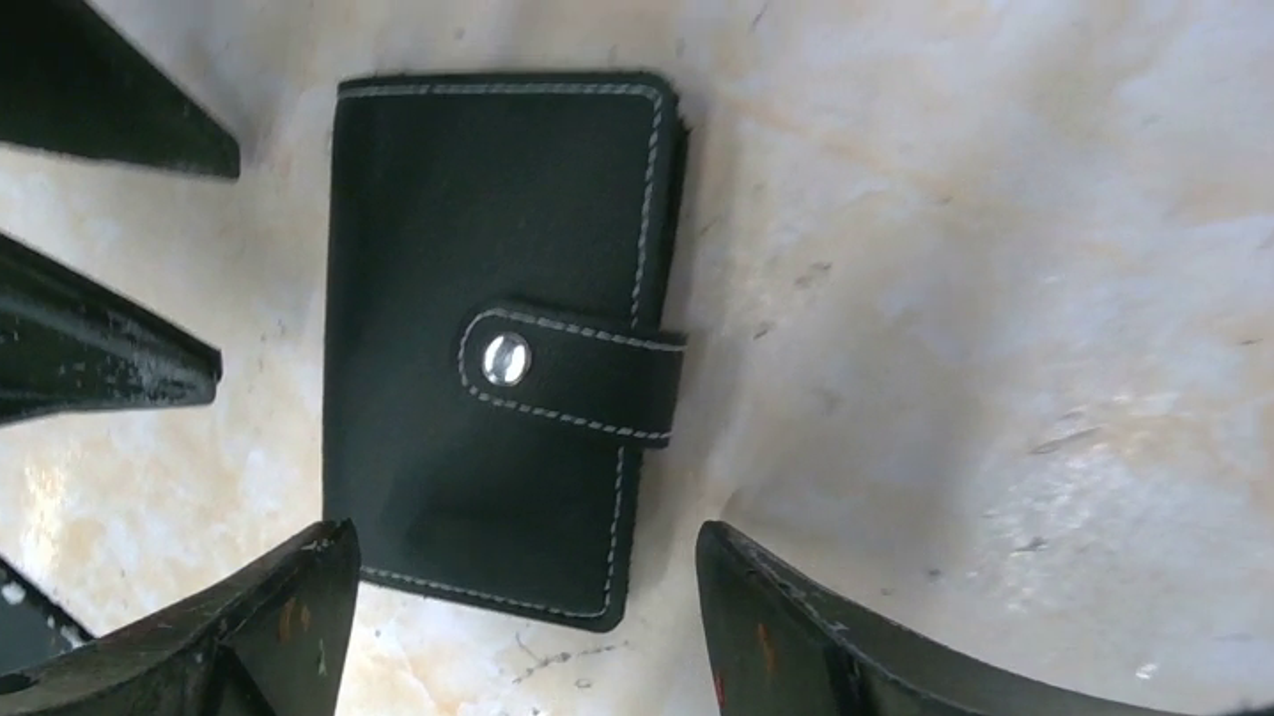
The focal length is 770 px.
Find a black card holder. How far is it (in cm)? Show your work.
Location: (505, 172)
Endpoints: (496, 609), (512, 74)
Span in the image = √((512 - 496)² + (609 - 74)²) = 535 px
Physical span ≈ 10.4 cm
Depth = focal length · physical span / span in the image = 770 · 10.4 / 535 = 15.0 cm
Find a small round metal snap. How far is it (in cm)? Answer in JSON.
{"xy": [505, 353], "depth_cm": 14.5}
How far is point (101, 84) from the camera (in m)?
0.159
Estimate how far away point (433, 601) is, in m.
0.191
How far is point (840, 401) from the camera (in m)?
0.143
